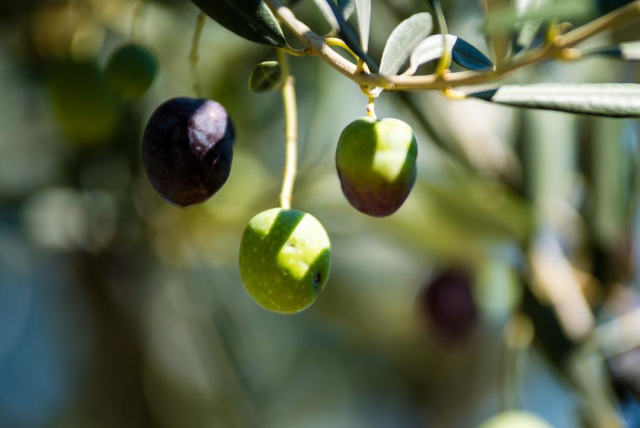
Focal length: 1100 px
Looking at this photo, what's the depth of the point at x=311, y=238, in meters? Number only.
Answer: 0.203
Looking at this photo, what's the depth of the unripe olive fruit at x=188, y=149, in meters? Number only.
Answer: 0.209
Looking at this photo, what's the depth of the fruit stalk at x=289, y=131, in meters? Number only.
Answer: 0.206
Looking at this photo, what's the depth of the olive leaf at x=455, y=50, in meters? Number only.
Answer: 0.197
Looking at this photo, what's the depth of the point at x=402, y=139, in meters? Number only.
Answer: 0.193
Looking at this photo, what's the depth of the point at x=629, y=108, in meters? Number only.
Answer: 0.191
